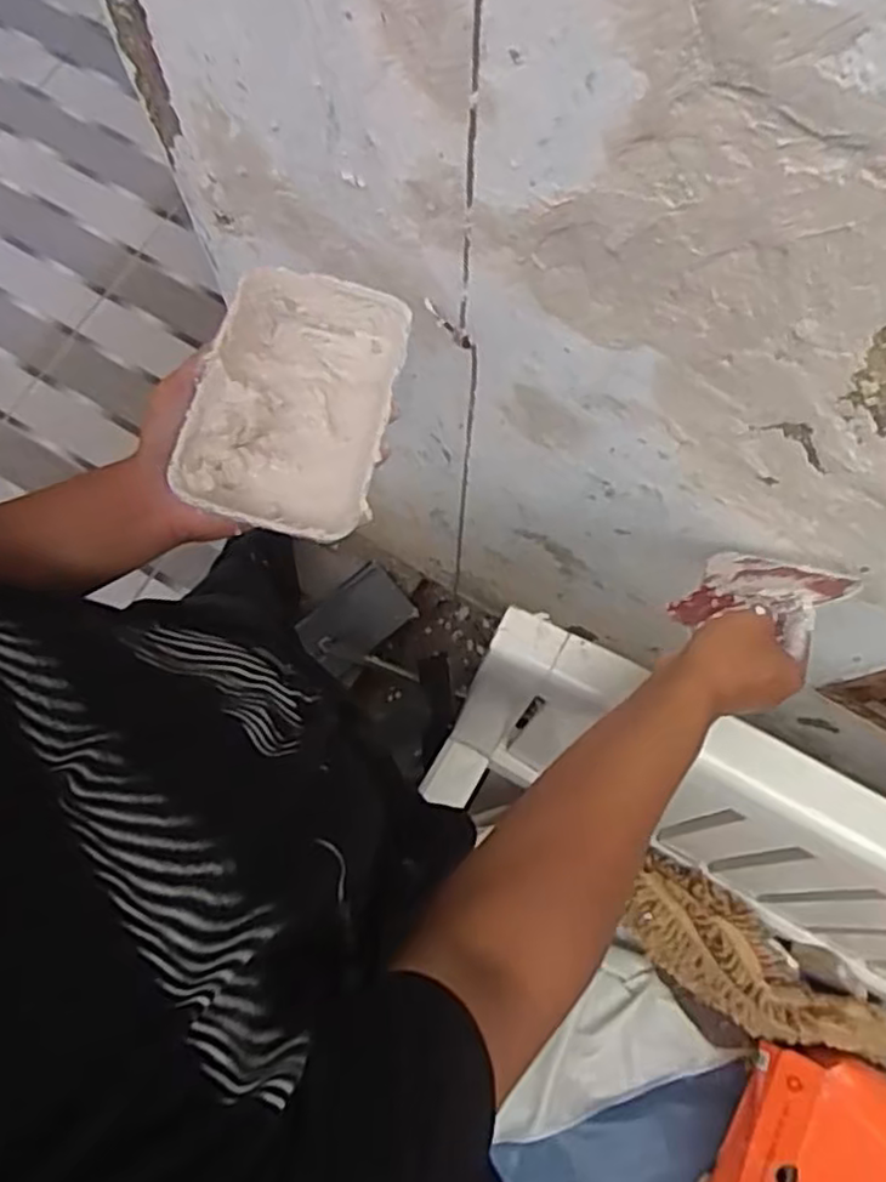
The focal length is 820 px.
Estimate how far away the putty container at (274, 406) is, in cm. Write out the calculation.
Opposite edges: (324, 274), (260, 528)
True size ≈ 16.4 cm
Size in pixels = √((324 - 260)² + (528 - 274)²) = 262 px
Distance = focal length · true size / size in pixels = 820 · 16.4 / 262 = 51.3 cm
